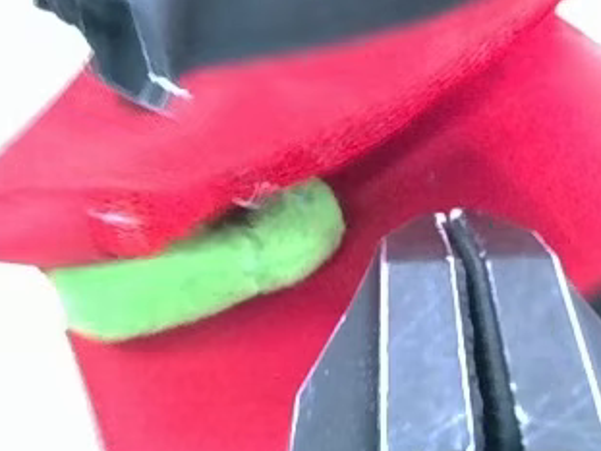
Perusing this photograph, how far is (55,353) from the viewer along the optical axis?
25.7 centimetres

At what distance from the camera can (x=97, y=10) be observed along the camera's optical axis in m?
0.16

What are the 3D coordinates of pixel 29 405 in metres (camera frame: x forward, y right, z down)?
(0.245, -0.085, 0.056)

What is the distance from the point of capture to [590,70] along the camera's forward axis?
0.25 meters

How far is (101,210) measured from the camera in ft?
0.57

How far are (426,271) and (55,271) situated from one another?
5.82 inches

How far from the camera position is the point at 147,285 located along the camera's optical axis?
8.26 inches

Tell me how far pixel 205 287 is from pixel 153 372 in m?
0.04

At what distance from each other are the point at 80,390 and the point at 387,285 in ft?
0.63

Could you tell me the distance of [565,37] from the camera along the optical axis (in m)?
0.26

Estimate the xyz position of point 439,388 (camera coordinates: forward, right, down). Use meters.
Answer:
(0.061, 0.011, 0.013)

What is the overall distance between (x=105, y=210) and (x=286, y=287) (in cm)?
7.1

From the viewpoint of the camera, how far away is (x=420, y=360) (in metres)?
0.06

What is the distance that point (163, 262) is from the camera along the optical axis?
0.690 feet

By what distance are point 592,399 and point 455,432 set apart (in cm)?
1.2

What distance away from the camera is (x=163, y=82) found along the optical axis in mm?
149

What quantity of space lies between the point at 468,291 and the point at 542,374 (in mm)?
14

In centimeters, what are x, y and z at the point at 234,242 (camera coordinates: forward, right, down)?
(21.4, -1.8, 0.5)
